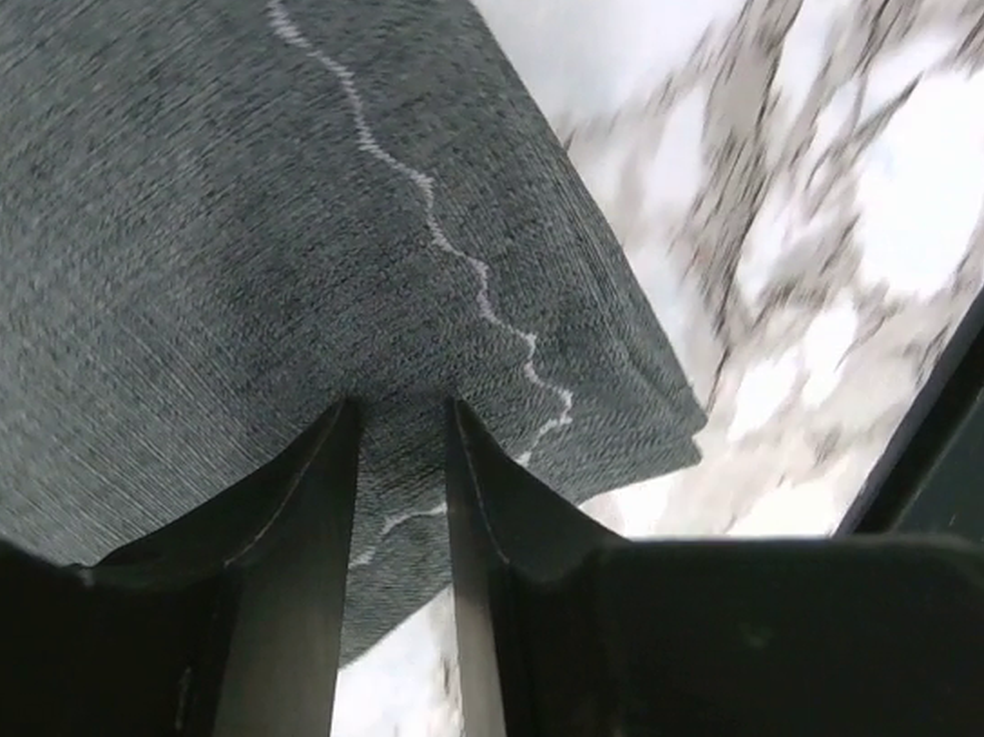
Prompt: Please check if the fingers are aligned to the grey cloth located at (154,216) within 26 mm. True or false?
Response: false

Prompt: how far till the fingertips are even with the grey cloth located at (154,216)
Tell me briefly.
Response: The grey cloth located at (154,216) is 13 mm ahead.

